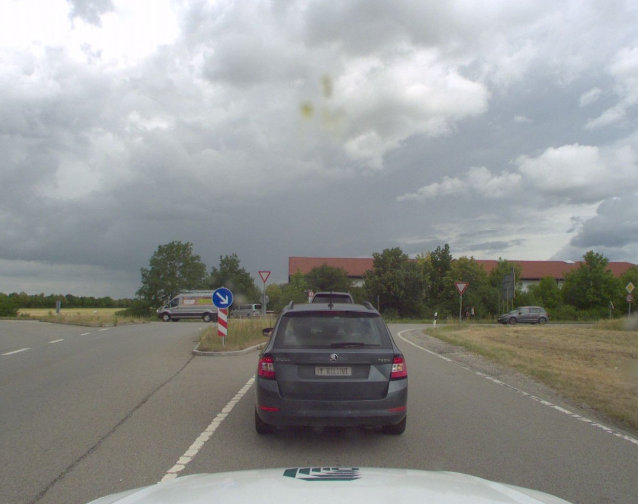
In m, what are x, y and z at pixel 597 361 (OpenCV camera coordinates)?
(7.66, 2.99, 12.63)

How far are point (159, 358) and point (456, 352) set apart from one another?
901 centimetres

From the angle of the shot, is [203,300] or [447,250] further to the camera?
[447,250]

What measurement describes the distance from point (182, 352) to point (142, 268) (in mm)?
41735

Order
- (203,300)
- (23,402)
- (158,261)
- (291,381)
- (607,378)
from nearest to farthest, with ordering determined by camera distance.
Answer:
1. (291,381)
2. (23,402)
3. (607,378)
4. (203,300)
5. (158,261)

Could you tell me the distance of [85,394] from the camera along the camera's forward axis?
23.8 ft

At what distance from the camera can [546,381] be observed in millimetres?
8737

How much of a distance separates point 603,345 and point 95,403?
18170 millimetres

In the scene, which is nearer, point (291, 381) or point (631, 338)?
point (291, 381)

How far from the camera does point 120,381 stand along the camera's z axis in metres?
8.25

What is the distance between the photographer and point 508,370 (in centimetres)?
1024

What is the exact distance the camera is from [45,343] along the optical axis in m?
16.0

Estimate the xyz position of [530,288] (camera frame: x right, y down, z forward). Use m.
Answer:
(27.54, 4.79, 60.56)

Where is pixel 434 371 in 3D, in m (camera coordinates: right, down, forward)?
(2.48, 2.55, 9.78)

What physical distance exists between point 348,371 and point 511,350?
12120 millimetres

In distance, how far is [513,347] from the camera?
16.3m

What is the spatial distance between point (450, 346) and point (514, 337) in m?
6.99

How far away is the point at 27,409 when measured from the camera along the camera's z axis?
20.6 ft

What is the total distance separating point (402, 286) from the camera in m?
50.4

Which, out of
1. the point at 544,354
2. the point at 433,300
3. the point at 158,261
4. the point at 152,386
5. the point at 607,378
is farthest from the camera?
the point at 433,300

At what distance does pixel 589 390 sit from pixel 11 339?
62.4 ft

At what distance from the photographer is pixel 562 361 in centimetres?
1270

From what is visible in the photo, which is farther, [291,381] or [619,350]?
[619,350]
